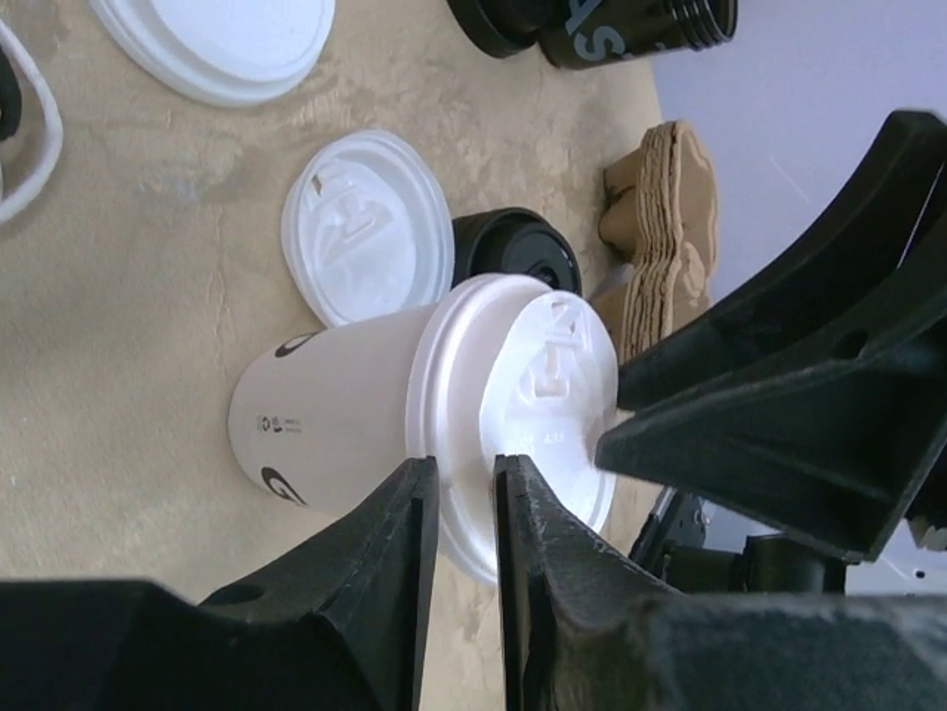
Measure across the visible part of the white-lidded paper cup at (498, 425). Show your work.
True size ≈ 11.6 cm
Opposite edges: (285, 498), (614, 386)
Size in pixels = √((614 − 285)² + (498 − 386)²) = 348 px
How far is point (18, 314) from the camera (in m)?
0.177
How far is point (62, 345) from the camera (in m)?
0.186
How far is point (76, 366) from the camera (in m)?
0.189
